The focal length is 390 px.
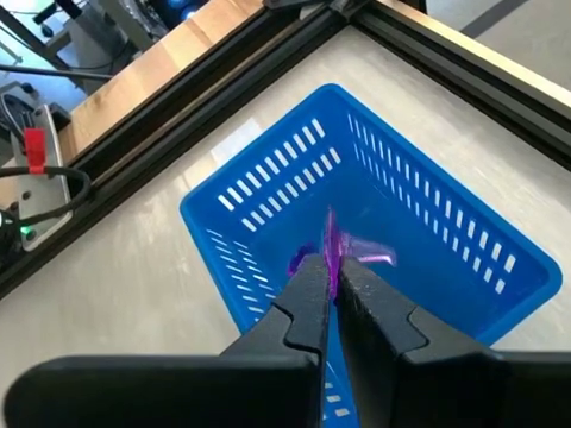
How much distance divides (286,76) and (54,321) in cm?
26.9

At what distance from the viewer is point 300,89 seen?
31.1 centimetres

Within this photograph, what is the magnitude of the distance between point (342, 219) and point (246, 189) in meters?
0.06

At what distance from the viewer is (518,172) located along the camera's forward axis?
209 millimetres

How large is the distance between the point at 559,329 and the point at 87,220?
0.34 metres

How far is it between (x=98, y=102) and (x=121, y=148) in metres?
0.11

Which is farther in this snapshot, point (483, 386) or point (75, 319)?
point (75, 319)

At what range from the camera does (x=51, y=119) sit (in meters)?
0.41

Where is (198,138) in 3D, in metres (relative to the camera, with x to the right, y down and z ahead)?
(-0.073, -0.063, 0.327)

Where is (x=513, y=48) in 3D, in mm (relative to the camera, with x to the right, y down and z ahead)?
(754, -549, 1234)

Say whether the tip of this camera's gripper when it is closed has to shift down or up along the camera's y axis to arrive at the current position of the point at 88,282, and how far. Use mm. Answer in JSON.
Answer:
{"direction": "down", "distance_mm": 36}

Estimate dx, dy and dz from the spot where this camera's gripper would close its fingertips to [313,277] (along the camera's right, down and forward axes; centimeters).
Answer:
(-0.9, -0.4, -1.9)

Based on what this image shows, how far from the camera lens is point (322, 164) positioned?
0.805ft

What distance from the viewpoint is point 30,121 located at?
409 millimetres

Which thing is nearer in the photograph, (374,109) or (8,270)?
(374,109)

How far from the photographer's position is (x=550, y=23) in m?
1.22

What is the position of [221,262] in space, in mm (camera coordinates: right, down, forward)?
(-32, 25, 200)

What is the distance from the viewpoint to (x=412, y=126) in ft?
0.83

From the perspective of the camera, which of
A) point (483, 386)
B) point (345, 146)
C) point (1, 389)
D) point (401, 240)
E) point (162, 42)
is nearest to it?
point (483, 386)

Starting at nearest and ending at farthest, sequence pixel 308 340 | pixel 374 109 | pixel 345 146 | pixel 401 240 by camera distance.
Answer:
pixel 308 340, pixel 401 240, pixel 345 146, pixel 374 109

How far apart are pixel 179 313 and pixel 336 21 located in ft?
0.85

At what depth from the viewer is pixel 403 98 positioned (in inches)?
10.47

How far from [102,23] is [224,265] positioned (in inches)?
96.31

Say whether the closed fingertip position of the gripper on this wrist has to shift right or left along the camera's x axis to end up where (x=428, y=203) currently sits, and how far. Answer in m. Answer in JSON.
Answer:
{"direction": "right", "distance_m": 0.057}

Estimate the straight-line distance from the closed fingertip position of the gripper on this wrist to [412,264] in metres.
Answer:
0.11

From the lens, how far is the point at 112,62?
220.2cm

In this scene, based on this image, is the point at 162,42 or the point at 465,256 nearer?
the point at 465,256
